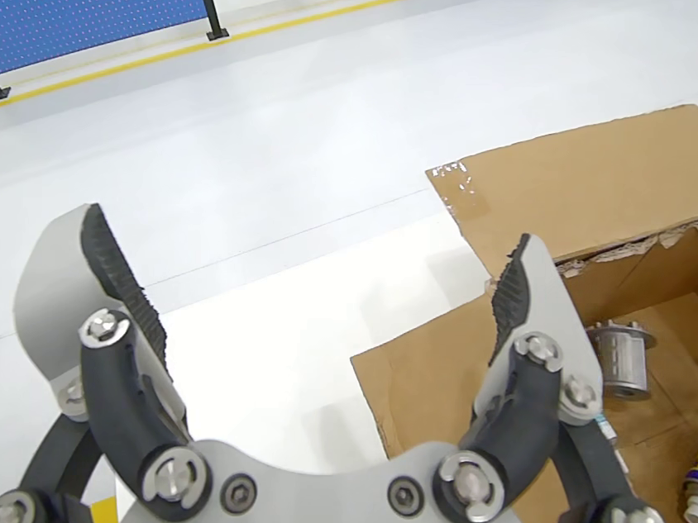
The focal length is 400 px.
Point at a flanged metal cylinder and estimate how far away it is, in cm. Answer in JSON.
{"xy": [621, 348], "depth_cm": 35.7}
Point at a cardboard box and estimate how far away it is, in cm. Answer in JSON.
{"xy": [666, 224], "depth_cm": 29.6}
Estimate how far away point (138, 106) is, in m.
2.158
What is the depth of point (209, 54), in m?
2.492
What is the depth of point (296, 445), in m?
0.363
